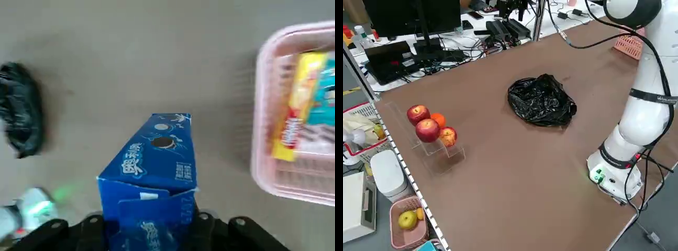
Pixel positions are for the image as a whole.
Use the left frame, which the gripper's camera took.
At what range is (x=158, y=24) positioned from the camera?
0.519m

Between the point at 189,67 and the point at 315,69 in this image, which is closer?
the point at 315,69

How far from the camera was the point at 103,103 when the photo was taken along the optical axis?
0.667 m

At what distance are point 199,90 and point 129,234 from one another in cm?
45.2

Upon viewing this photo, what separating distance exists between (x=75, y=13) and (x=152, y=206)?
70.8cm

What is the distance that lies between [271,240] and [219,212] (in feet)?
1.805

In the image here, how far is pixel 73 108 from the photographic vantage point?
733 mm

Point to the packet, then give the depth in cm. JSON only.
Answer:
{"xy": [153, 168], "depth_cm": 11.3}

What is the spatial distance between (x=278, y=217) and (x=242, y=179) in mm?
128

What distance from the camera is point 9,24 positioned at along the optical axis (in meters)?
0.760

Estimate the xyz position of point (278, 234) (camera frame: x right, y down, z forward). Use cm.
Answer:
(29.0, 28.3, 52.8)

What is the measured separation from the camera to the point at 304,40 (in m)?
0.320

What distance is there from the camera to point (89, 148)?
0.753 metres

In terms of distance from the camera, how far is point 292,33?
11.29 inches

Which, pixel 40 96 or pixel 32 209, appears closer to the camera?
pixel 40 96

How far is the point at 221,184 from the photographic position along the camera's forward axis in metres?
0.563

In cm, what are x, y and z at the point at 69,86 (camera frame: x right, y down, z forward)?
(-35.0, -14.1, 71.3)

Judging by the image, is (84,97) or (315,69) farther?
(84,97)
